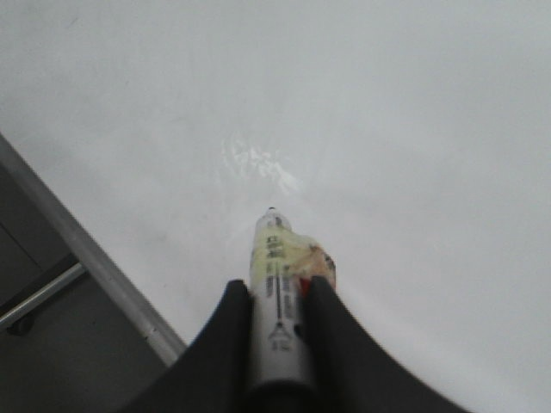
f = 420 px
camera depth of the surface at (40, 205): 35 cm
camera-to-surface at (450, 208) distance: 20 cm
nearer of the surface at (52, 78) and the surface at (385, 157): the surface at (385, 157)
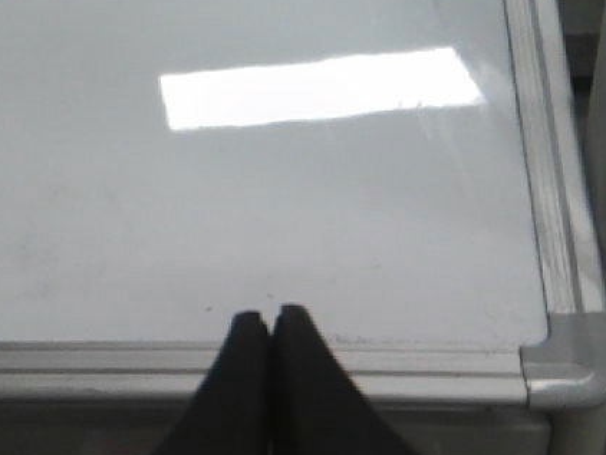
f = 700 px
camera depth of the surface at (42, 376): 24 cm
camera-to-surface at (115, 401) distance: 24 cm
nearer of the surface at (348, 401) and the surface at (210, 317): the surface at (348, 401)
